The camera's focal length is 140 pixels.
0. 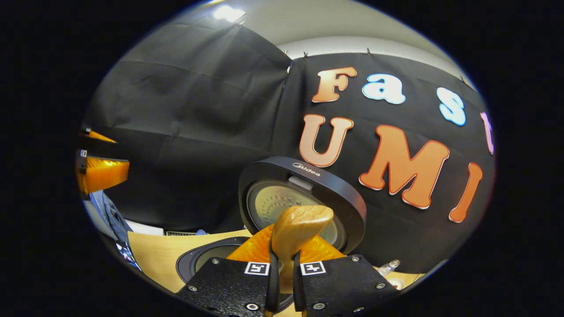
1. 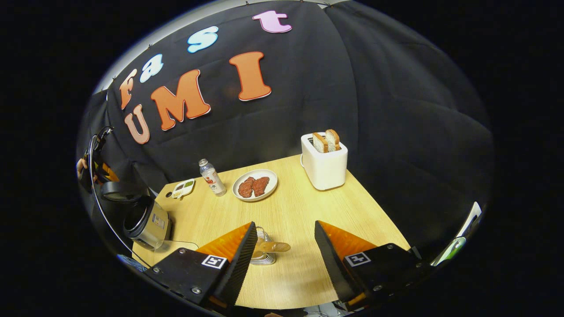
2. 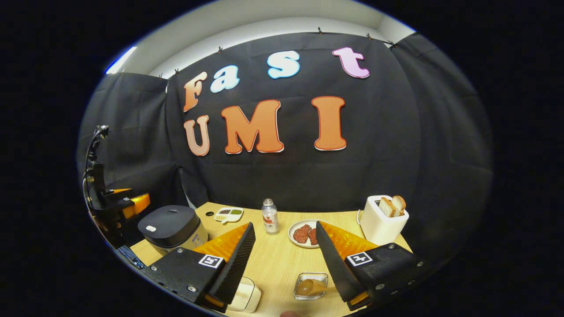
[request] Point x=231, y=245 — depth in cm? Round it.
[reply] About 9 centimeters.
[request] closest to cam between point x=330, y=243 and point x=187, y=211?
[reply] Point x=330, y=243.
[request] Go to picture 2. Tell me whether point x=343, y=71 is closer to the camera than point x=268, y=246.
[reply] No.
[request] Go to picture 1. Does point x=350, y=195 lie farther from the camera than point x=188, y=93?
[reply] No.
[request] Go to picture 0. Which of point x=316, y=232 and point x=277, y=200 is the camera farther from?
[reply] Point x=277, y=200.
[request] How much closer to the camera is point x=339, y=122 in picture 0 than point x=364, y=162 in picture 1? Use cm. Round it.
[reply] 14 centimeters.
